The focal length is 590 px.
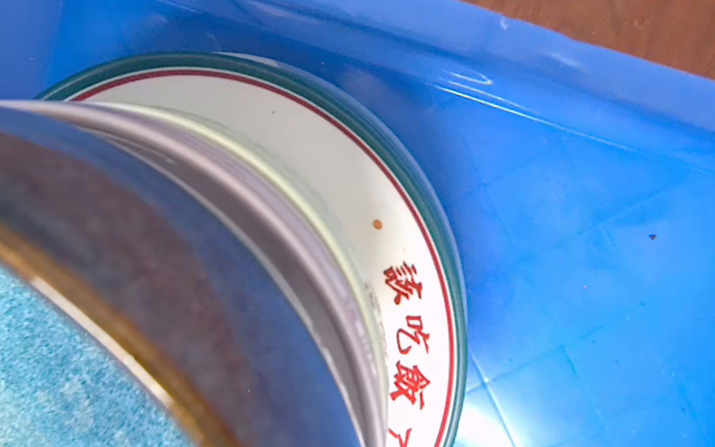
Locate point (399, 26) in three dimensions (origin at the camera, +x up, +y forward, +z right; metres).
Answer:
(0.047, 0.148, 0.011)

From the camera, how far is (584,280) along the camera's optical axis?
0.808 feet

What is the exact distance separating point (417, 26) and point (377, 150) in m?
0.059

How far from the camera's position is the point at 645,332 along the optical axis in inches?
9.73

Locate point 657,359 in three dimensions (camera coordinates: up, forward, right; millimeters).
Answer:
(-53, 248, 125)

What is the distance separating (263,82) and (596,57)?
10.7 centimetres

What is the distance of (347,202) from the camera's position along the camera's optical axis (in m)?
0.212

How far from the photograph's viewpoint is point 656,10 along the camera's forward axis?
0.233 meters

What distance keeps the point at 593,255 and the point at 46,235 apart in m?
0.225

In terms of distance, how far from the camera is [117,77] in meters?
0.205

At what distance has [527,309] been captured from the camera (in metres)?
0.250

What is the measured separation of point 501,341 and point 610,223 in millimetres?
65

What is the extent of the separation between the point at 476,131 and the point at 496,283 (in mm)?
61

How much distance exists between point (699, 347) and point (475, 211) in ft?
0.352

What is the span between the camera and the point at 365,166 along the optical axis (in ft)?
0.669

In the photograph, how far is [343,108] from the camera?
0.659ft

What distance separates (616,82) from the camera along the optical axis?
0.145 m

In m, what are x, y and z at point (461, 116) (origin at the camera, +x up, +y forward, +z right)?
(0.041, 0.239, 0.042)
